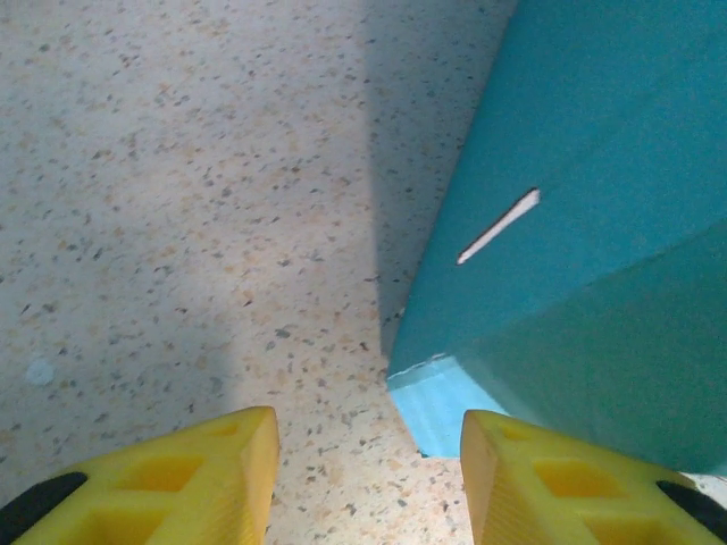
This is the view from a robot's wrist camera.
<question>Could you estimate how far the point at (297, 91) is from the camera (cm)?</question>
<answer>19.3 cm.</answer>
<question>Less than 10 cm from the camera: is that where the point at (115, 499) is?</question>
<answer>Yes.</answer>
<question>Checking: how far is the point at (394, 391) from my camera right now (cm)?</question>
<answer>15.0 cm.</answer>
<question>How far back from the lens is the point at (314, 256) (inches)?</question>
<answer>6.6 in.</answer>
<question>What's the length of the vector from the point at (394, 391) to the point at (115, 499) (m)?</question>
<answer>0.102 m.</answer>
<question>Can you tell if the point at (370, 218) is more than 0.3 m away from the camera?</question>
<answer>No.</answer>
